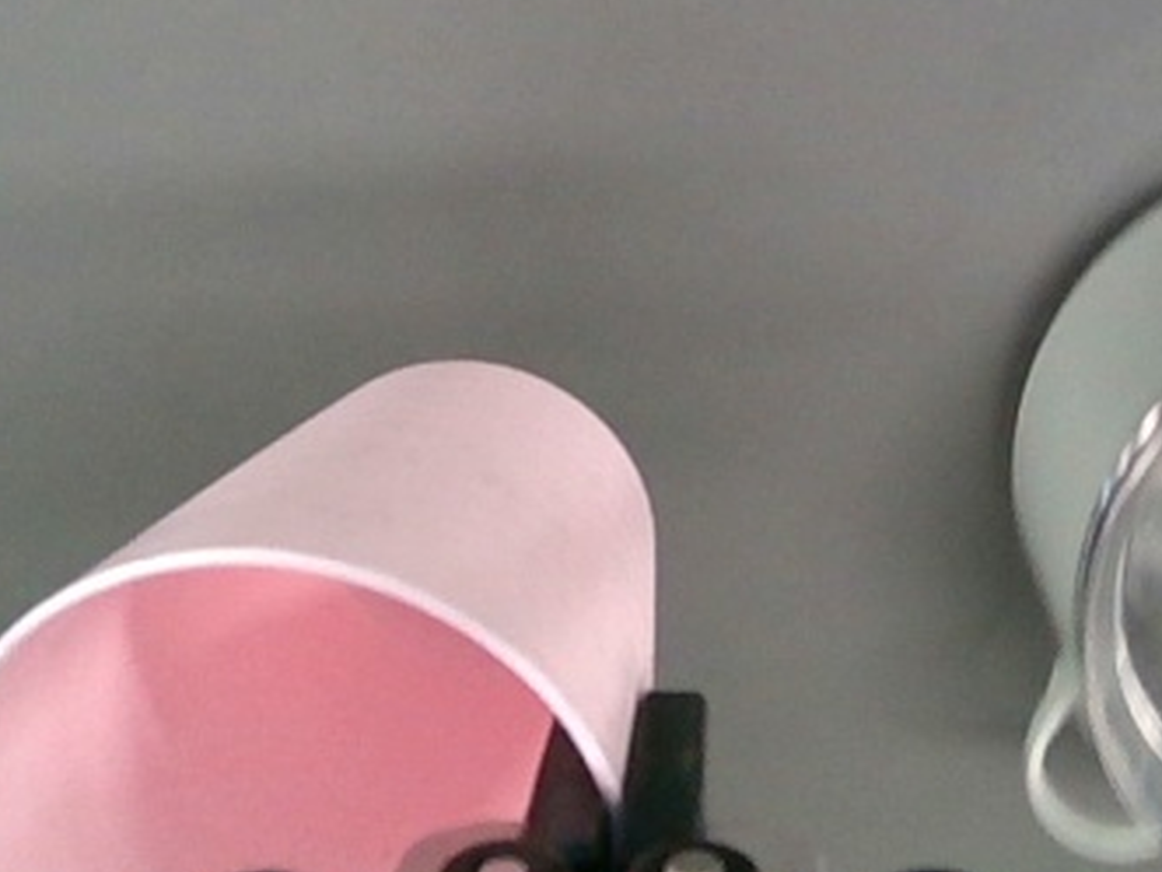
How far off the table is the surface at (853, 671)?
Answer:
It's 0.0 cm up.
